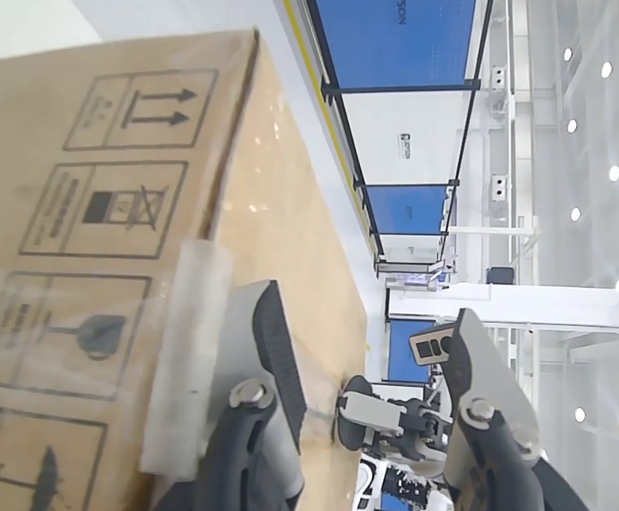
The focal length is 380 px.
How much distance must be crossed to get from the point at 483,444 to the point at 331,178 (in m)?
3.410

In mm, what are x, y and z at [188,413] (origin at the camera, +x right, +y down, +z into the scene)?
(-27, 35, 84)

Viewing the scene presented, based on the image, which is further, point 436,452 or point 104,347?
point 436,452

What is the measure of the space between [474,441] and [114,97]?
15.2 cm

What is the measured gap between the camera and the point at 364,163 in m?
3.937

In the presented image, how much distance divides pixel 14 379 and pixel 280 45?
2.414 m

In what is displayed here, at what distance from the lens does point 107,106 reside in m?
0.142

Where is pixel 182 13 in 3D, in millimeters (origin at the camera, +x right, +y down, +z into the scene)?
(-405, -768, 1382)

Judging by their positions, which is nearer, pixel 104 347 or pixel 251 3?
pixel 104 347

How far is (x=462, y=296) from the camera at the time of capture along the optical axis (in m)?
7.284

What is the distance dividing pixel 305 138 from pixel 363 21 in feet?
2.501

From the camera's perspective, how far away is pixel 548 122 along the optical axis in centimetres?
830.7

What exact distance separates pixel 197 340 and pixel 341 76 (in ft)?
10.211

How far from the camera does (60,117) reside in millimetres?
145

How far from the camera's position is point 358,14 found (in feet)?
7.997

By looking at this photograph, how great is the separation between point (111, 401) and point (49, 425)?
0.055ft

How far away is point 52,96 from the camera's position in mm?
153

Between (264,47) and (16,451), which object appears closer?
(16,451)

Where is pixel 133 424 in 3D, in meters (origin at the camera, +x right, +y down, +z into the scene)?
(-0.039, 0.037, 0.085)

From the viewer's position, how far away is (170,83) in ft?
0.459

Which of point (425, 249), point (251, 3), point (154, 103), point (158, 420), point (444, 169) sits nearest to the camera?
point (158, 420)

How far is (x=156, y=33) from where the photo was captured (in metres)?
1.246

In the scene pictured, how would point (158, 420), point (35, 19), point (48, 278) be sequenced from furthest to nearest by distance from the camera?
point (35, 19) > point (48, 278) > point (158, 420)
